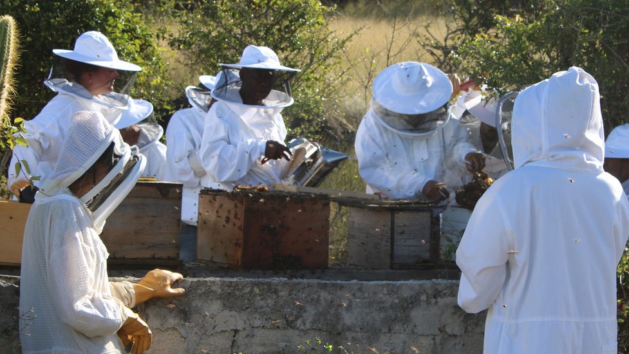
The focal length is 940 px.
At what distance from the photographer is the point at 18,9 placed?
27.8 feet

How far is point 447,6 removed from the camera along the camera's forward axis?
15.0 metres

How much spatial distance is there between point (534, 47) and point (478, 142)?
71cm

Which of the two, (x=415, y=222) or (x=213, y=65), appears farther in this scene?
(x=213, y=65)

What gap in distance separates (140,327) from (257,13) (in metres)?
5.80

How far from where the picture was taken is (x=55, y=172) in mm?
3110

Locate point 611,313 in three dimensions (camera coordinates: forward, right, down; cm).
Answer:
(312, 100, 46)

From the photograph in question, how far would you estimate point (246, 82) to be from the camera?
5.94 metres

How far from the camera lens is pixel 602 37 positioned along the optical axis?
5705 millimetres

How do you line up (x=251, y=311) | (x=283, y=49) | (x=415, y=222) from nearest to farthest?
(x=251, y=311), (x=415, y=222), (x=283, y=49)

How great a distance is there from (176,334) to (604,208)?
1.85 m

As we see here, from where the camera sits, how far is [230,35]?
28.6ft

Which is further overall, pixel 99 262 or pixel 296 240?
pixel 296 240

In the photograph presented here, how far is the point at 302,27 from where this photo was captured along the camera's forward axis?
8.92 metres

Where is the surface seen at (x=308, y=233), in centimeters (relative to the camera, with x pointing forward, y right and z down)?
(469, -3, 29)

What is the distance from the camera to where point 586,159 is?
10.1 feet

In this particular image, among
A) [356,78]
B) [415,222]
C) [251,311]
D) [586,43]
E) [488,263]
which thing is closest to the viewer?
[488,263]

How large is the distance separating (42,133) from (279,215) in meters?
1.47

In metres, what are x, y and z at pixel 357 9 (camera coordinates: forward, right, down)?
(17.89, 0.83, -3.20)

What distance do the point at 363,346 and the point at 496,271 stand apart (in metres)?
1.16

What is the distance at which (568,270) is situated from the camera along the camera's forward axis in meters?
3.04

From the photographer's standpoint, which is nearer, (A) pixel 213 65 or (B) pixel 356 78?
(A) pixel 213 65

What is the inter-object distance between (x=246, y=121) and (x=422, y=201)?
4.81 ft
